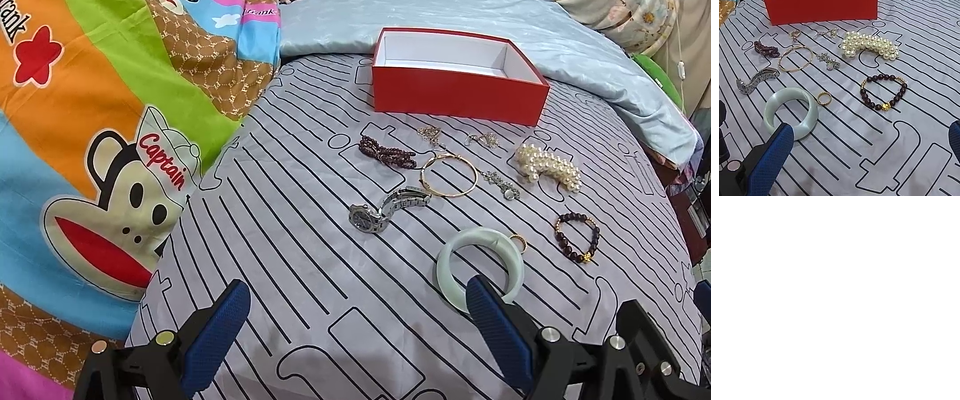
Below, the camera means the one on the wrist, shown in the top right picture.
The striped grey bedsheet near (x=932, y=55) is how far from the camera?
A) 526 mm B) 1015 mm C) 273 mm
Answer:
C)
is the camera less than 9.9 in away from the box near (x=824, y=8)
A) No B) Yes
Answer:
A)
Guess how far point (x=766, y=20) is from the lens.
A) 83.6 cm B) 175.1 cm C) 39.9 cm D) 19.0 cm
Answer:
C)
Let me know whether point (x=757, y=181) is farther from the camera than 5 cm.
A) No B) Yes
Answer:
B)
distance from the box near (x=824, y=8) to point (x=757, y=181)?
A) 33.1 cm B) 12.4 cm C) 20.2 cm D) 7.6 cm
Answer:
A)
